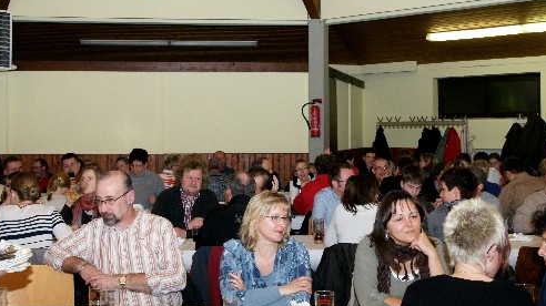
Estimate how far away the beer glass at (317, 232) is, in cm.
433.2
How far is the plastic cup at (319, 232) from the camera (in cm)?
433.2
